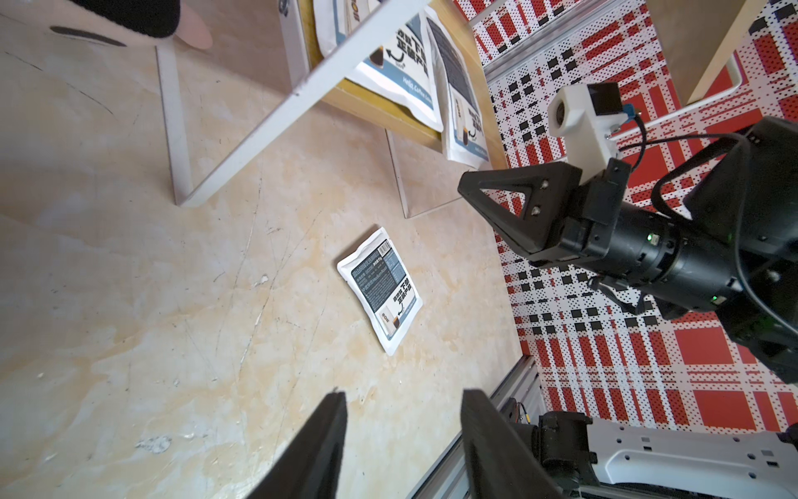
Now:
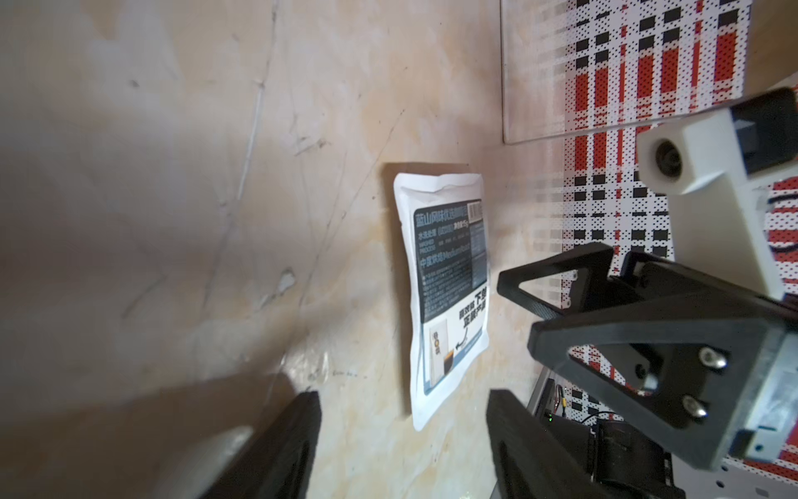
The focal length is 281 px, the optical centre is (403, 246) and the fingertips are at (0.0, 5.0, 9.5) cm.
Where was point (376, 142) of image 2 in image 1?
[305, 226]
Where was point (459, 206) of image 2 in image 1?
[373, 253]
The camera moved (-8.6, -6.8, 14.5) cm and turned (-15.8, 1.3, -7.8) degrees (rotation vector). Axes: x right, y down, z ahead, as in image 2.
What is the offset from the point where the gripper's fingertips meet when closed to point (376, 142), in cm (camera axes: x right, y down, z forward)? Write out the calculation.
Same point in image 1: (305, 226)
Lens distortion: small
Corrected for the turn = (305, 226) rotated by (15.8, -1.3, 7.8) degrees = (300, 129)
Parallax in x = 300 − 376 = -76 px
Pixels from centre = 300 − 403 = -103 px
Depth = (focal length × move right − pixels from centre × move ahead) ÷ parallax = (281 × (-8.6) − (-103) × 14.5) ÷ (-76) = (-2416.6 − (-1493.5)) ÷ (-76) = -923.1 ÷ (-76) = 12.1 cm
Right of the camera ≈ -1.2 cm
Down from the camera ≈ -4.3 cm
Offset = (right, down, depth) − fingertips = (-1.2, -4.3, 12.1) − (0.0, 5.0, 9.5) = (-1.2, -9.3, 2.6) cm
Between the fingers? no
